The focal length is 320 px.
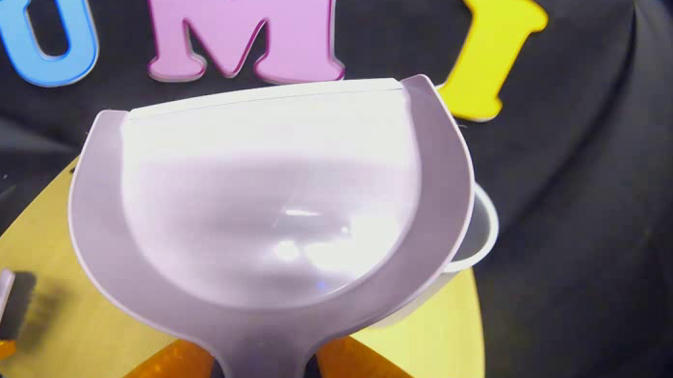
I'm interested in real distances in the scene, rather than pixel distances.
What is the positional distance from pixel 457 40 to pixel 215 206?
39.5 cm

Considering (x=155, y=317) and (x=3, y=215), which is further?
(x=3, y=215)

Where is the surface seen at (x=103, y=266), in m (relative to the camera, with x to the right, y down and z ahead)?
(-0.104, 0.043, 0.108)

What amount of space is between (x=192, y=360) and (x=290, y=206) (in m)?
0.105

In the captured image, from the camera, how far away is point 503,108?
17.52 inches

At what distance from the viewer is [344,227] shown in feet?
0.553

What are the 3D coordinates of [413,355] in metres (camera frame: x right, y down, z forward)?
(0.150, 0.318, 0.450)

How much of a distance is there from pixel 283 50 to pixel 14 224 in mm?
831

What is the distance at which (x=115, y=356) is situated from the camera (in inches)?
13.51

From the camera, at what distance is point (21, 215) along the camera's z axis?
1.609ft

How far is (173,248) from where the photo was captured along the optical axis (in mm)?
150

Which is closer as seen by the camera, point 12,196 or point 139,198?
point 139,198

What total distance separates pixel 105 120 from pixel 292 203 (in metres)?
0.130

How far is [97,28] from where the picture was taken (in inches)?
11.39

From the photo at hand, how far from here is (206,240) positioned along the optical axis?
0.514ft

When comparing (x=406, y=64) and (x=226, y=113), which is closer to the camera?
(x=226, y=113)

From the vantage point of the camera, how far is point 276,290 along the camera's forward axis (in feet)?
0.493

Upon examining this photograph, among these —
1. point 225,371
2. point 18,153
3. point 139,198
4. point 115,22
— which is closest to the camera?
point 225,371

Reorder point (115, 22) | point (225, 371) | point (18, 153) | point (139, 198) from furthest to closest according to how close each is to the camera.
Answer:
point (18, 153) > point (115, 22) > point (139, 198) > point (225, 371)

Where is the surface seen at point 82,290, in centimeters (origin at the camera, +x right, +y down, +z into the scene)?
(-48.0, 23.7, 41.8)

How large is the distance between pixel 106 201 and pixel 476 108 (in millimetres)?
498

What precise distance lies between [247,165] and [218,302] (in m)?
0.088

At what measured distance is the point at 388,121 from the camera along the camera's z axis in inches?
7.02
